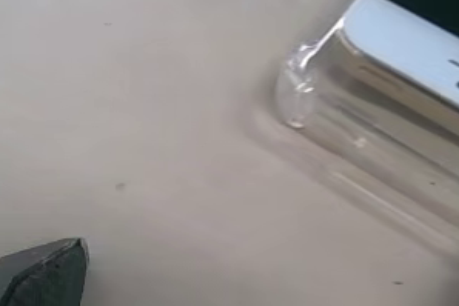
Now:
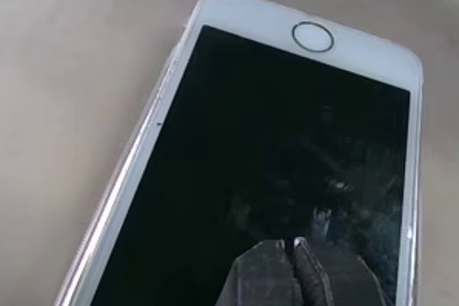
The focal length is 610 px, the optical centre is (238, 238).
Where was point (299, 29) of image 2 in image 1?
out of view
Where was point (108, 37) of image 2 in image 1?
out of view
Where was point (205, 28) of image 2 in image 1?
out of view
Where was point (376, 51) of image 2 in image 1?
out of view
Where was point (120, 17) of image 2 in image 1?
out of view
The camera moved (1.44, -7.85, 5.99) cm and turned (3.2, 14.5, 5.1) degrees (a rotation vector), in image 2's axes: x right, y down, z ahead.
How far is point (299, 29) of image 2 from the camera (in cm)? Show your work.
In image 1: out of view, so can't triangulate
Depth by eye ≈ 14.3 cm
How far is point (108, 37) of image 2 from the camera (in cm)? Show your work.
In image 1: out of view, so can't triangulate
Depth by eye ≈ 13.4 cm
